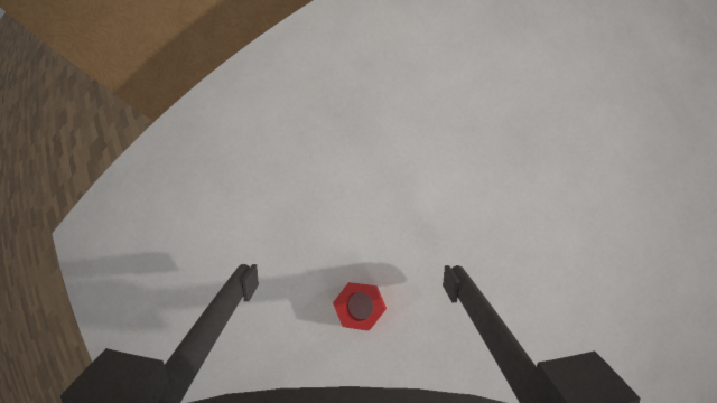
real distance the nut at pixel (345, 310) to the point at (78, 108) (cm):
166
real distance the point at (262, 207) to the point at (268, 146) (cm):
3
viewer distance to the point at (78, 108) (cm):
117
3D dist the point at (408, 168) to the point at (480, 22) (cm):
10
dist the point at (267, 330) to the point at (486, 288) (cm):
10
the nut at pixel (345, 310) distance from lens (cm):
14
